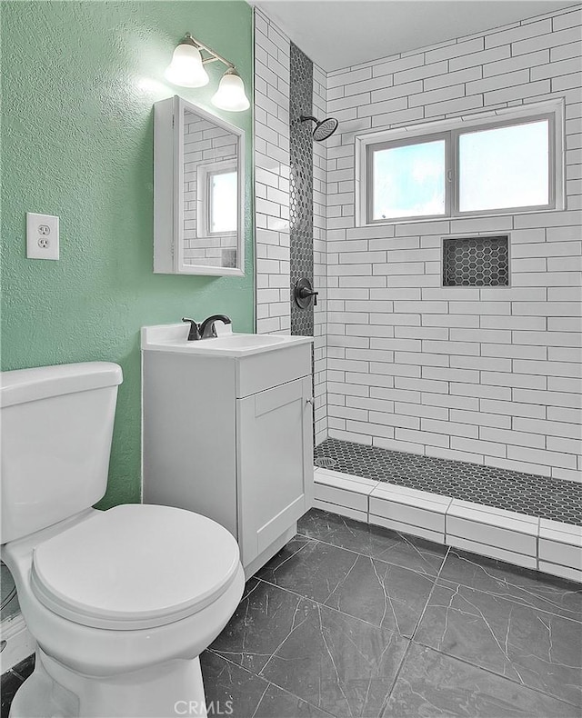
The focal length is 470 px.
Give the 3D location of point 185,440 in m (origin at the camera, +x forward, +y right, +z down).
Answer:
(1.73, -0.39, 0.30)

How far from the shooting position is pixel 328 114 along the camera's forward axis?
123 inches

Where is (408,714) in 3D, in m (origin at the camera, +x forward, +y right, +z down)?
(1.27, 0.32, 0.96)

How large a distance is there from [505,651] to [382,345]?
1.84 metres

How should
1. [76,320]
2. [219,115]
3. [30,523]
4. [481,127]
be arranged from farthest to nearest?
[481,127], [219,115], [76,320], [30,523]

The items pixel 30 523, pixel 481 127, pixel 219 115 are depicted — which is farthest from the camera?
pixel 481 127

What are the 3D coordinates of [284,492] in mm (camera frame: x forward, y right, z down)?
(1896, -27, 536)

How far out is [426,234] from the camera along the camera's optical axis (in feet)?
9.30

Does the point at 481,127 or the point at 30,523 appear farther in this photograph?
the point at 481,127

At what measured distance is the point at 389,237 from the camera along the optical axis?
2.95m

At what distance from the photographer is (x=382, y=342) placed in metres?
3.03

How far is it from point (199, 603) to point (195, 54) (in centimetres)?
192

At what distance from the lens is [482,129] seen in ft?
8.97

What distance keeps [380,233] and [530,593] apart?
6.86ft

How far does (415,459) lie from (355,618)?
52.8 inches

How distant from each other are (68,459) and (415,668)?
3.96 ft

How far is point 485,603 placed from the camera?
5.63 ft

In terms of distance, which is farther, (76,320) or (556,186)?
(556,186)

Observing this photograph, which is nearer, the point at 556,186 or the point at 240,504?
the point at 240,504

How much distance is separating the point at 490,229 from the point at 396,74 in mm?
1128

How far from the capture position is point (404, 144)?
2.97 meters

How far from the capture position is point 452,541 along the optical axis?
2.09 meters

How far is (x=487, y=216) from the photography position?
2650 millimetres
